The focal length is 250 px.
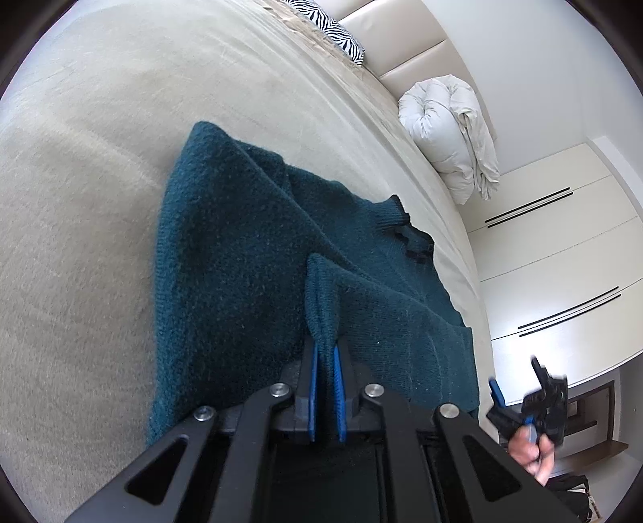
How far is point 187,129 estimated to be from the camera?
0.310 feet

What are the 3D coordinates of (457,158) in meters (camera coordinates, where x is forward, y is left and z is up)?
(0.957, -0.653, 0.572)

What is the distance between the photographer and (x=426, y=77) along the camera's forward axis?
106.1 centimetres

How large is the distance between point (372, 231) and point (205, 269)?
0.542 ft

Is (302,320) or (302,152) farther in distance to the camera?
(302,152)

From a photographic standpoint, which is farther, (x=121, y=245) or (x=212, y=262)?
(x=212, y=262)

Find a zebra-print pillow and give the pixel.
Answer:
(333,31)

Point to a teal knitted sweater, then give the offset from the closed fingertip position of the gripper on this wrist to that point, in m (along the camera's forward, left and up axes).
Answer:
(249,250), offset (-0.026, 0.032, 0.046)

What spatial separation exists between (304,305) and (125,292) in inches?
3.21

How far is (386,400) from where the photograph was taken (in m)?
0.072

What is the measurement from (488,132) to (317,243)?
4.282 ft

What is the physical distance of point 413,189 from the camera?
0.483m

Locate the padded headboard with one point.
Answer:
(406, 52)

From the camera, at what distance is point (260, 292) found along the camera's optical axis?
0.337ft

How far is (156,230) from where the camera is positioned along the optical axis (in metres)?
0.074

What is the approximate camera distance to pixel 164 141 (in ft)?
0.272

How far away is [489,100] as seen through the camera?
124.5cm

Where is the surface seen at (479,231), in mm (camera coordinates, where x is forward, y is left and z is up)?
(1862, -1417, 411)

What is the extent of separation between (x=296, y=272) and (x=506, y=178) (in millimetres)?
2656

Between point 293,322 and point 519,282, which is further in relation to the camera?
point 519,282

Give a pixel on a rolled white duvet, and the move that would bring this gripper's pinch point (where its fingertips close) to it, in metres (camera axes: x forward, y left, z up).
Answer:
[449,136], offset (0.754, -0.589, 0.680)

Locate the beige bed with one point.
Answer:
[100,160]
